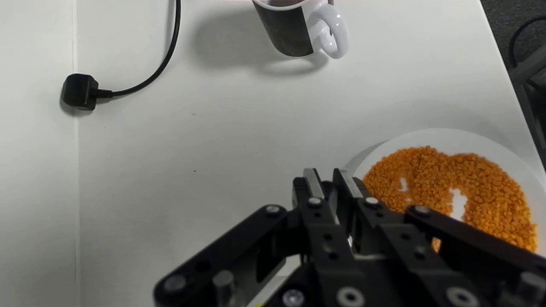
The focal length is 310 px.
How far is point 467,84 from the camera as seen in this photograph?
0.338m

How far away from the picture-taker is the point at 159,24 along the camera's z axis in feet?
1.533

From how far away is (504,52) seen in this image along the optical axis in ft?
3.783

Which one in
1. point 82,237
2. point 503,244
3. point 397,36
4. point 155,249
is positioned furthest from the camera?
point 82,237

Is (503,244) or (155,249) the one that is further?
(155,249)

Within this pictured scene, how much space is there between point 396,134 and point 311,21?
155mm

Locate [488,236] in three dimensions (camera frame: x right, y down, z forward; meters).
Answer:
(0.077, 0.029, 0.110)

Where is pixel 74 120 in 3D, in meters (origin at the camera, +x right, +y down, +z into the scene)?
(-0.305, -0.053, 0.473)

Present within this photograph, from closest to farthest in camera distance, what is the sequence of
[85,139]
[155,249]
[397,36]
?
[397,36]
[155,249]
[85,139]

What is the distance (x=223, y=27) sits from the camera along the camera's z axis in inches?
17.02

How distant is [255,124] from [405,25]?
0.216 metres

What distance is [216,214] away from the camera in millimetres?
382

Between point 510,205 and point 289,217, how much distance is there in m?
0.282

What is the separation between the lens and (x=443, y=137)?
31.5 cm

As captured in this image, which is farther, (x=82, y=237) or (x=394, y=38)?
(x=82, y=237)

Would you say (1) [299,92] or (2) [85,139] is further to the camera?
(2) [85,139]

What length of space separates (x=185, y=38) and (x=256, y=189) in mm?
248

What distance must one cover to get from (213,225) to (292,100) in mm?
183

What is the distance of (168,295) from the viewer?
7.8 cm

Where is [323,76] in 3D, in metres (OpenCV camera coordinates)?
(0.062, -0.096, 0.381)

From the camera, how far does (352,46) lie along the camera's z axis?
37.9 centimetres

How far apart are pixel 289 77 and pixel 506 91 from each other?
0.238 meters

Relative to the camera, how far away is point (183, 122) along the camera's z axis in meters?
0.421
